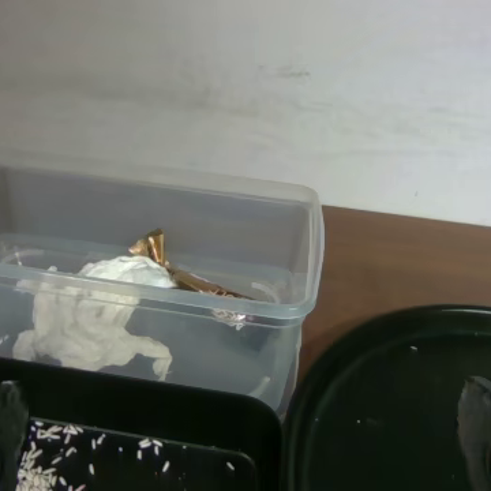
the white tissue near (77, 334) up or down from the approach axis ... down
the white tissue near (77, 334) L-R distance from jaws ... left by 0.121 m
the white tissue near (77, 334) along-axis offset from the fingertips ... 0.186 m
